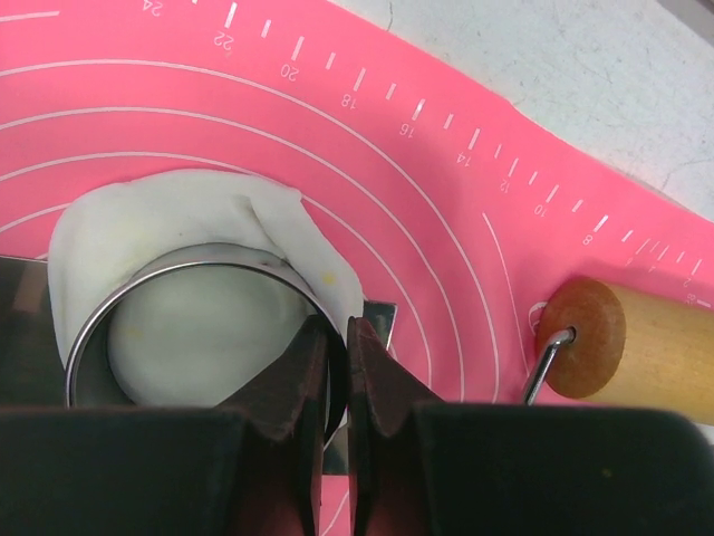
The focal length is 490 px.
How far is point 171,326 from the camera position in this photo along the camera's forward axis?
0.148 metres

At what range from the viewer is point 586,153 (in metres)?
0.162

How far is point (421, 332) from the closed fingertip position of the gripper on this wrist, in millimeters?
34

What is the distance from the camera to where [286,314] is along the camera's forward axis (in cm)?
15.5

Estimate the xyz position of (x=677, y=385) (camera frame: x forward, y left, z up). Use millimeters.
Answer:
(150, -99, -36)

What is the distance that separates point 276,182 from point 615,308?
0.109 m

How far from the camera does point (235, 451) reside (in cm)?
4.0

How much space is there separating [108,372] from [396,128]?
0.115 meters

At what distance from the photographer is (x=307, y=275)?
15.3 centimetres

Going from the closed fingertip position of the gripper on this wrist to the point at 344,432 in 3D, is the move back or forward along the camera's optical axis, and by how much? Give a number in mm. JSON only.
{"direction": "forward", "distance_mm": 23}

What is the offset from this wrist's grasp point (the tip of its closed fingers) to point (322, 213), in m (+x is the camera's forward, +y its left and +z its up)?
(0.001, 0.004, 0.035)

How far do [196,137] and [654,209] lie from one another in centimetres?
14.8

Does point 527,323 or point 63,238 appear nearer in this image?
point 63,238

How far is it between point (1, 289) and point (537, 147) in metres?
0.169

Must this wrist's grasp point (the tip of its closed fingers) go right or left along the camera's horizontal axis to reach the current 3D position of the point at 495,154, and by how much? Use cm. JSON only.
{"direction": "right", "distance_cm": 5.0}

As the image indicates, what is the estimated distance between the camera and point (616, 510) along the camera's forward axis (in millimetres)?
30

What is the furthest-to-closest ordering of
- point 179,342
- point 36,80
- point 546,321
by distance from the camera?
1. point 546,321
2. point 179,342
3. point 36,80

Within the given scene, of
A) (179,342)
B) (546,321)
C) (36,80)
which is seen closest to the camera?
(36,80)

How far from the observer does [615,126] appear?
0.529 ft

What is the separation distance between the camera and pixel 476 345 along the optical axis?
173 millimetres

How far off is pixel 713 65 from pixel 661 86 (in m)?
0.020

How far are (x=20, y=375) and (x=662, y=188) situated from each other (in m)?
0.223

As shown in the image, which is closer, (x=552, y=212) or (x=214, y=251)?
(x=214, y=251)

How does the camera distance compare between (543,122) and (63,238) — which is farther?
(543,122)

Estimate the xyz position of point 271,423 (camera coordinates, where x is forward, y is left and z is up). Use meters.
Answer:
(0.069, 0.012, -0.022)

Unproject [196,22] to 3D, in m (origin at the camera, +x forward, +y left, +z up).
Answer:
(0.126, 0.042, 0.065)

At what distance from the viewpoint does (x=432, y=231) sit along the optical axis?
0.157m
